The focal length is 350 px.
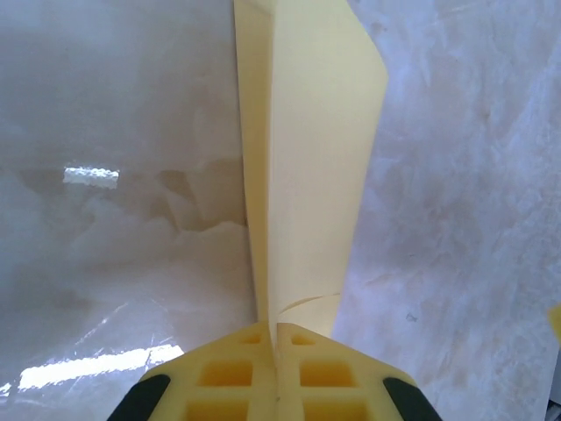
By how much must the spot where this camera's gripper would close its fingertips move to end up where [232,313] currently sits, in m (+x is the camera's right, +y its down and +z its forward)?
(-0.017, 0.005, 0.041)

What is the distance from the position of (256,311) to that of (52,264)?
77 millimetres

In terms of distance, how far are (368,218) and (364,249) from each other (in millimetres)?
16

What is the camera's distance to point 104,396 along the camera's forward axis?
0.359 feet

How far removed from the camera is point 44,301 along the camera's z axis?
95mm

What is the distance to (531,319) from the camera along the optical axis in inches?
15.33

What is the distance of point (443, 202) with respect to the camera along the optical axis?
0.224 meters

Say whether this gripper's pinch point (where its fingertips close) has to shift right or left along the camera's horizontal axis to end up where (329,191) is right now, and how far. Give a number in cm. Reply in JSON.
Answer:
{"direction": "right", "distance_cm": 2.4}

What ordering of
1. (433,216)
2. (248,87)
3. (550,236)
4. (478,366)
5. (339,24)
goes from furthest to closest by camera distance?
(550,236)
(478,366)
(433,216)
(339,24)
(248,87)

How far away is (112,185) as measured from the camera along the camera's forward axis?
0.102 m

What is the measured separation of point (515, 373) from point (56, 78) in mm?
490

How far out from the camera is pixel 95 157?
98 millimetres

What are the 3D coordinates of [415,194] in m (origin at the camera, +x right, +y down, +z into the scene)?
(0.083, -0.011, 0.203)

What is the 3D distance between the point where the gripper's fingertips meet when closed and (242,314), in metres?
0.047

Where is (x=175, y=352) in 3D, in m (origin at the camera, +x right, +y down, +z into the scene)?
(-0.035, 0.049, 0.122)

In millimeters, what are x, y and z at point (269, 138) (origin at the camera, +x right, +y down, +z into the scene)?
(-2, -30, 136)

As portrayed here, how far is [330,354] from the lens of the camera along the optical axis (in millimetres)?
72

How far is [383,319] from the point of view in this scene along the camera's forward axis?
0.201 meters

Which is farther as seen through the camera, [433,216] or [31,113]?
[433,216]

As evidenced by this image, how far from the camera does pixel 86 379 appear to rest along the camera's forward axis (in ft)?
0.345

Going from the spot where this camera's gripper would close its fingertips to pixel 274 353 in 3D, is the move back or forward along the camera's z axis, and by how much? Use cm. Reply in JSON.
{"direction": "back", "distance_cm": 2.2}

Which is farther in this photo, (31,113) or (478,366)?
(478,366)

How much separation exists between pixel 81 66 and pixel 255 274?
0.092 m

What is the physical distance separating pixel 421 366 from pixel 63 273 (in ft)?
0.765

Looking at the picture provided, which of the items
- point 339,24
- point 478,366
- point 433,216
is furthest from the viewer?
point 478,366

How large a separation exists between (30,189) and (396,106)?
16.4 cm
